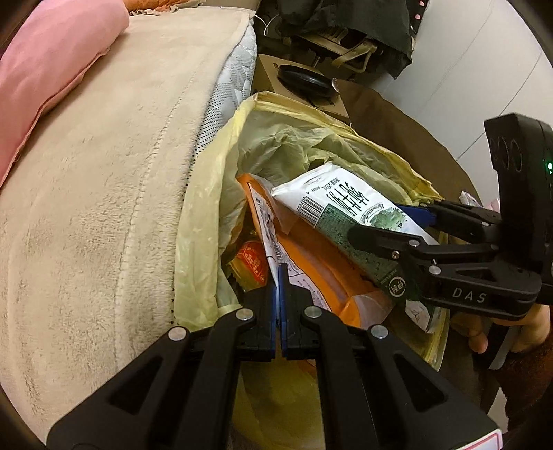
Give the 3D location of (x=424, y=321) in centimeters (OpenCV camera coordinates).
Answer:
(10.7, 7.2, 11.1)

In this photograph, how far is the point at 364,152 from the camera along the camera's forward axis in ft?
0.632

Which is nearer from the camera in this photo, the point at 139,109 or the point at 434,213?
the point at 139,109

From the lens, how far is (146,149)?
0.100 m

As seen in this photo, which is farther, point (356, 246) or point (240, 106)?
point (356, 246)

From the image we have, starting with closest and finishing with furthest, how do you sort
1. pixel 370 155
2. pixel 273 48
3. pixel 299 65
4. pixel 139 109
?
pixel 139 109
pixel 370 155
pixel 299 65
pixel 273 48

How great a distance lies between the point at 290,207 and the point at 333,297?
2.83 inches

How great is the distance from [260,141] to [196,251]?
10.5 centimetres

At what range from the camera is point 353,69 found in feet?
2.793

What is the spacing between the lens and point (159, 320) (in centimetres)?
6.8

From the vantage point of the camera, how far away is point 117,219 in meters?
0.078

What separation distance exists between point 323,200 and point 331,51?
3.237 feet

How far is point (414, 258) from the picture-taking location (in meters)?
0.099

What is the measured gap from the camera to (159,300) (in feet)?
0.233

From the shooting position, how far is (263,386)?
7.4 cm

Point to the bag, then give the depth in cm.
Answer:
(207,207), 8.4 cm

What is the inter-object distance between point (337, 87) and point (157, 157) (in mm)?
326

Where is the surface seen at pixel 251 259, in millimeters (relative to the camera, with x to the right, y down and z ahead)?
(-13, 20, 114)
